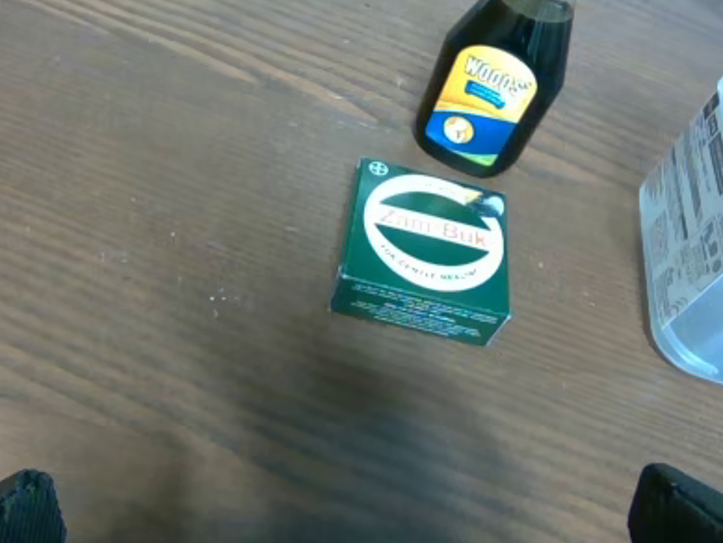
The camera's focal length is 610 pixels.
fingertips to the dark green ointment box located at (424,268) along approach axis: 0.133 m.
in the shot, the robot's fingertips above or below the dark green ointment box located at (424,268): Below.
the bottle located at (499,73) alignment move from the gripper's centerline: 0.069 m right; 0.042 m up.
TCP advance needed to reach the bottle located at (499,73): 0.190 m.
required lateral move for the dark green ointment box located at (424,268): Right.
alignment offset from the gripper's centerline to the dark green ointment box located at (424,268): 0.035 m right; 0.020 m down.
